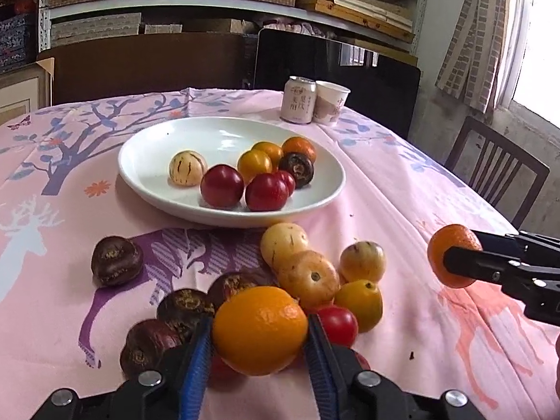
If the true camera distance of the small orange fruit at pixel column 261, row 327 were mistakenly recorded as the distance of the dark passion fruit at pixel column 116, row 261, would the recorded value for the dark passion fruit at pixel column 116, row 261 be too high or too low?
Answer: Too low
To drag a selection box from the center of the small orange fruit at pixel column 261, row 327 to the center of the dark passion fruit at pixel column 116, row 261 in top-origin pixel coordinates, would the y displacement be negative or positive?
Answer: Negative
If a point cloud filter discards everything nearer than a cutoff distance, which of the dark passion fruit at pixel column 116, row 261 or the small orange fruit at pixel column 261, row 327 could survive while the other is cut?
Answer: The dark passion fruit
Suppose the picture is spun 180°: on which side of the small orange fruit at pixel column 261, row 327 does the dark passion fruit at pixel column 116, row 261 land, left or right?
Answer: Right
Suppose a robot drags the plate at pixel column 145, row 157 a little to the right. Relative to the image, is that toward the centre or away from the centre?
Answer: Toward the centre
